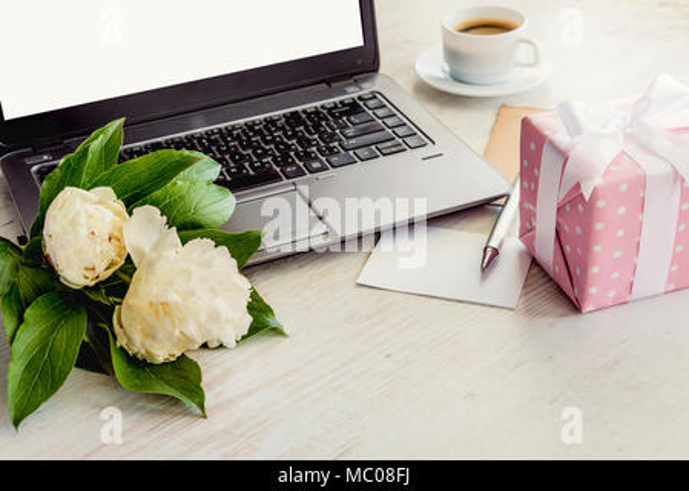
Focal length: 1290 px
Q1. Quick one: depth of the white coffee cup at (485,48) (inches)? Roughly is fine.
A1. about 45 inches

Q2. Quick one: depth of the silver pen (inches)? Roughly is fine.
A2. about 38 inches

Q3. Quick one: depth of the laptop keyboard (inches)? Roughly is fine.
A3. about 42 inches

Q4. Quick one: depth of the white note card at (447,266) (inches)? Roughly is fine.
A4. about 37 inches

Q5. Quick one: depth of the white saucer (inches)? Roughly is fine.
A5. about 46 inches

Q6. will need to grip the white coffee cup at (485,48), how wide is it
Use inches. Roughly is fine.
A6. about 3 inches

Q7. In the real world, how long is the white saucer (inches)? Roughly is fine.
A7. about 5 inches

Q8. Give me the longest visible dimension of the laptop keyboard. Use inches. Roughly is fine.
A8. about 12 inches

